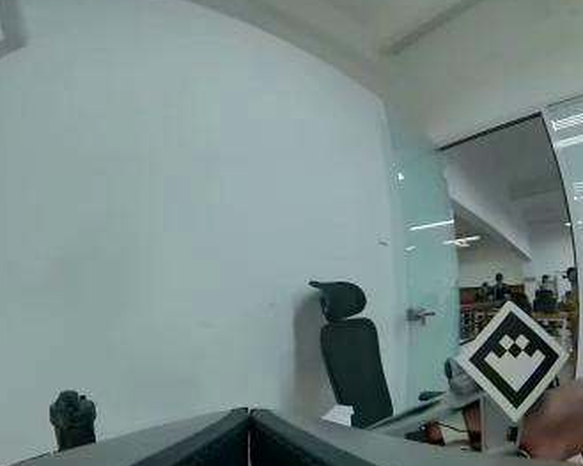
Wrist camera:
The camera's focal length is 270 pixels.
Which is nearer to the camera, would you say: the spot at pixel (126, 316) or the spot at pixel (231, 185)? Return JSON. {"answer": "spot at pixel (126, 316)"}
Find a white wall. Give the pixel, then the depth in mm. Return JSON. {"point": [126, 188], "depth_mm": 792}
